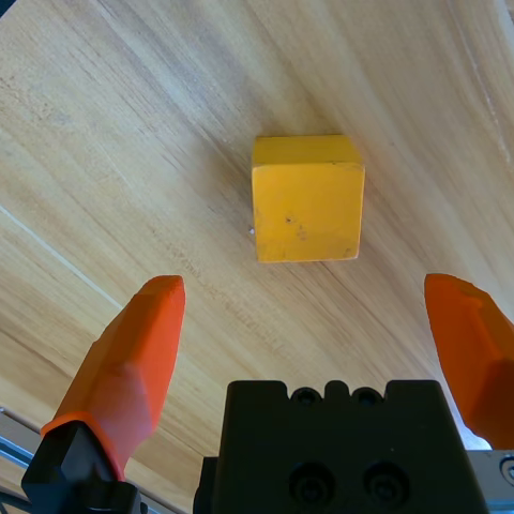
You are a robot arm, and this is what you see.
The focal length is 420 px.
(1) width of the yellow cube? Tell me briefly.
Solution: About 41 mm, judging by the image.
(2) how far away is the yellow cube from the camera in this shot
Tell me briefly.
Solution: 154 mm from the camera.
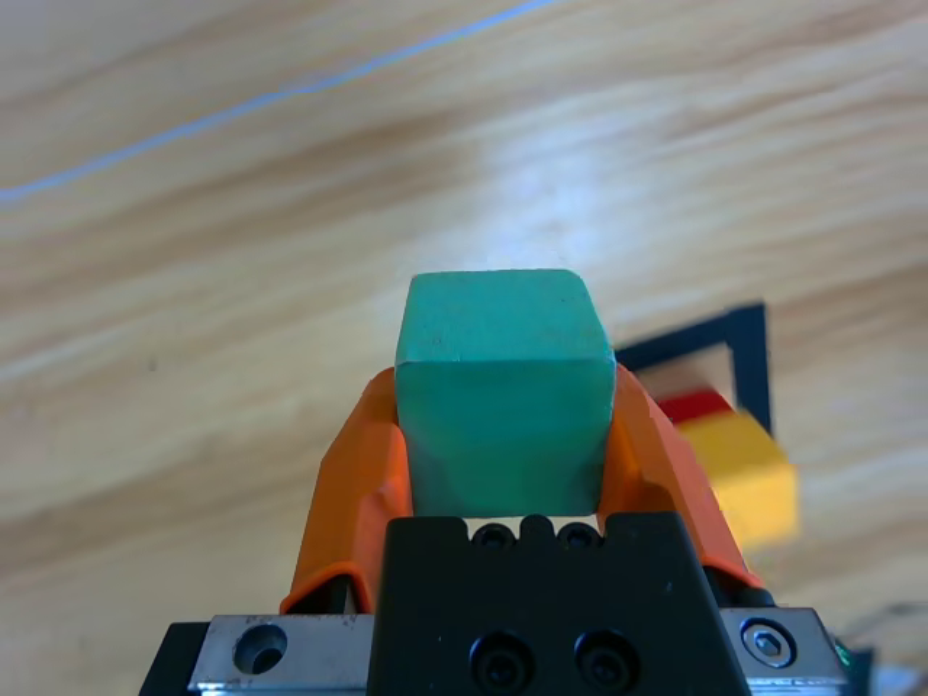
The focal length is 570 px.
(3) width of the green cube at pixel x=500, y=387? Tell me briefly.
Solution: About 42 mm, judging by the image.
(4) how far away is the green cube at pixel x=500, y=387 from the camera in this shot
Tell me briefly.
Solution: 109 mm from the camera.
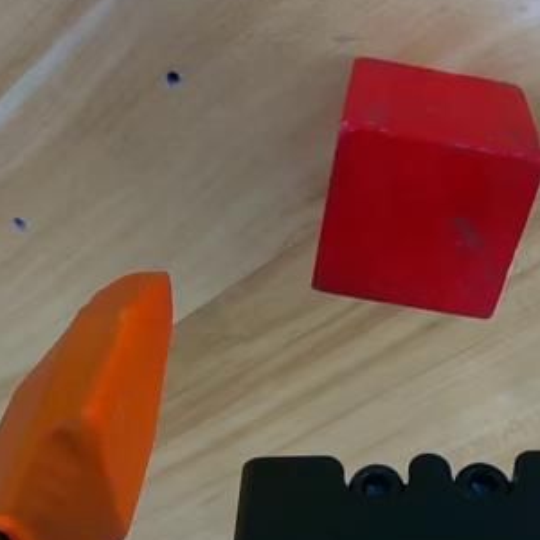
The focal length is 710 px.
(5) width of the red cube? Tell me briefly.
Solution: About 39 mm, judging by the image.
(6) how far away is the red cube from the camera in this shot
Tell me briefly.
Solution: 137 mm from the camera.
